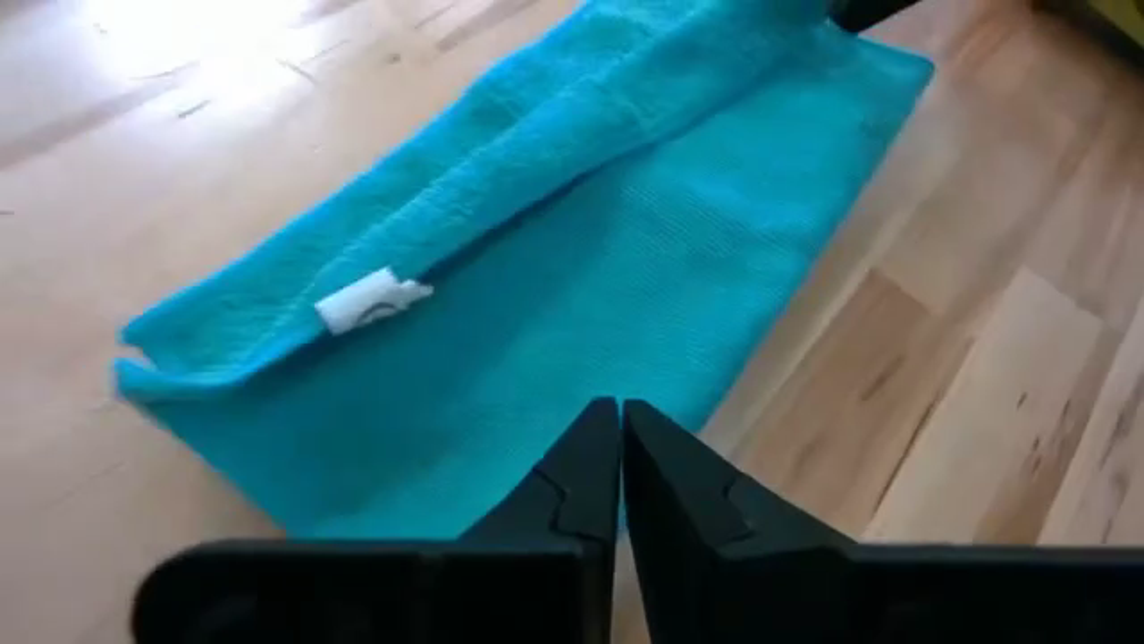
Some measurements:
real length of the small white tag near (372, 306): 3 cm
